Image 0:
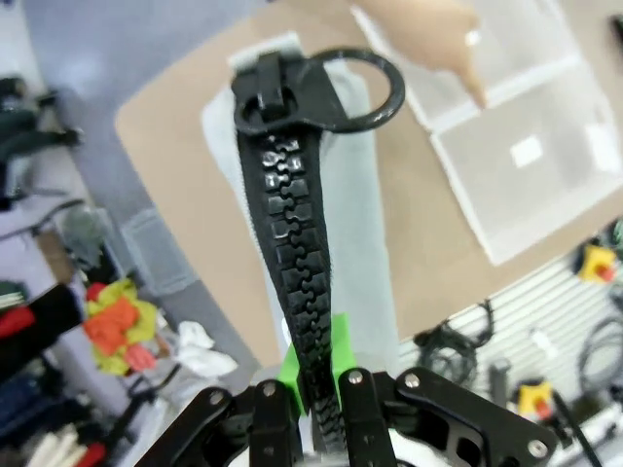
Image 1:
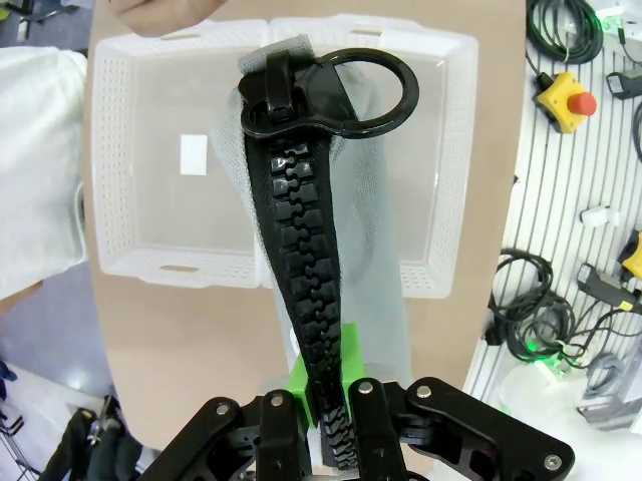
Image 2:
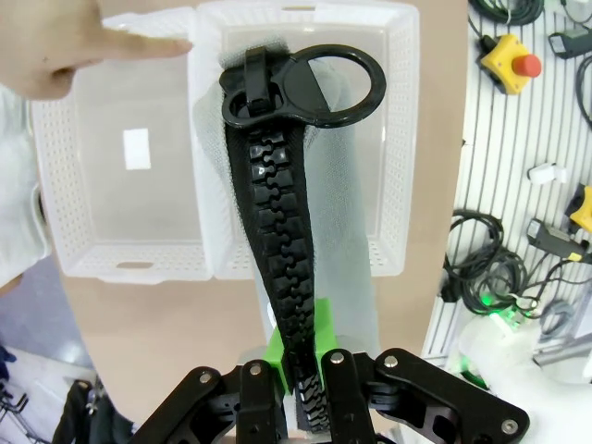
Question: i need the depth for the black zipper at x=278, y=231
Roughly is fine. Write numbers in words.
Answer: Eleven centimetres.

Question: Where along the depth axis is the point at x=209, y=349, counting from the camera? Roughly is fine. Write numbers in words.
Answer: Forty-eight centimetres.

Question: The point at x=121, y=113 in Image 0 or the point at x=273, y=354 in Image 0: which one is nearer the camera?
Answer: The point at x=121, y=113 in Image 0.

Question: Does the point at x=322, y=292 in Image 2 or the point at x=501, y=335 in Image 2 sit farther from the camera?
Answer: The point at x=501, y=335 in Image 2.

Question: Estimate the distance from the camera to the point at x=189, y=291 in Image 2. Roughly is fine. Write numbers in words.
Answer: Forty-four centimetres.

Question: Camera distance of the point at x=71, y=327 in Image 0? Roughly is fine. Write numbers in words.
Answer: One hundred thirty-one centimetres.

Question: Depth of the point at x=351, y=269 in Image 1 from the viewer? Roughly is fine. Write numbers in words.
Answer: Seventeen centimetres.

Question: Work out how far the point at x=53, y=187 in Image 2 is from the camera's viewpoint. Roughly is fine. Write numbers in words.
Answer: Thirty-six centimetres.

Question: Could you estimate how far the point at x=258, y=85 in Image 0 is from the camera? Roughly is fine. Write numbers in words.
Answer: Eleven centimetres.

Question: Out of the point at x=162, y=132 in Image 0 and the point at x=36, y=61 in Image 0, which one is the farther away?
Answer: The point at x=36, y=61 in Image 0.

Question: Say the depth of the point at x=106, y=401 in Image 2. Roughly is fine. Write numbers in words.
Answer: One hundred forty-five centimetres.

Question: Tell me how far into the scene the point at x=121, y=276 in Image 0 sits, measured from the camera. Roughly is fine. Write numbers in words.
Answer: One hundred forty-one centimetres.

